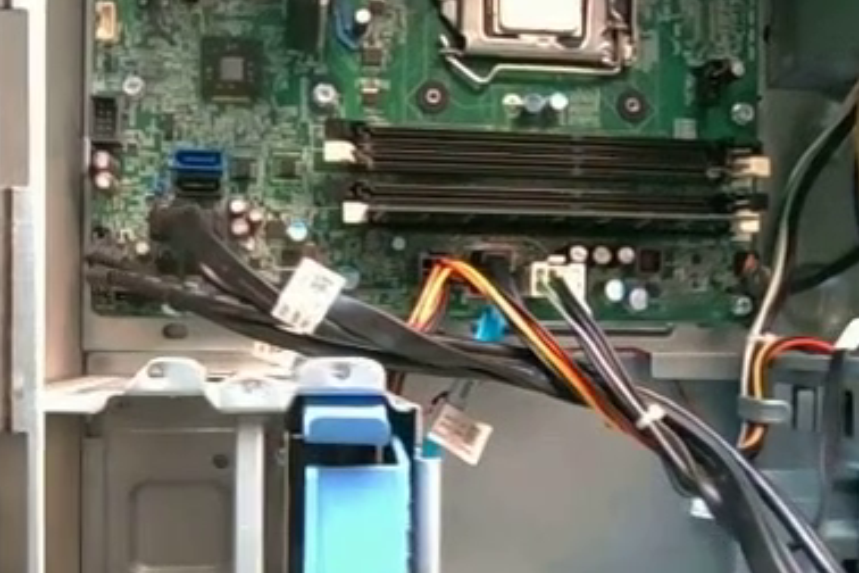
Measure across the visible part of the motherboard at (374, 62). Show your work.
True size: about 24.3 cm
Endpoints: (92, 62), (757, 62)
Apparent size = 757 - 92 = 665 px
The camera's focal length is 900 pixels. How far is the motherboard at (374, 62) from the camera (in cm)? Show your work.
Distance = focal length * true size / apparent size = 900 * 24.3 / 665 = 32.9 cm
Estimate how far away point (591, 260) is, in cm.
32.3
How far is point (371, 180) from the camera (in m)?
0.312
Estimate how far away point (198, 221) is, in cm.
26.1
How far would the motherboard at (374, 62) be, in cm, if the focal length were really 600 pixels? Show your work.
Distance = focal length * true size / apparent size = 600 * 24.3 / 665 = 21.9 cm
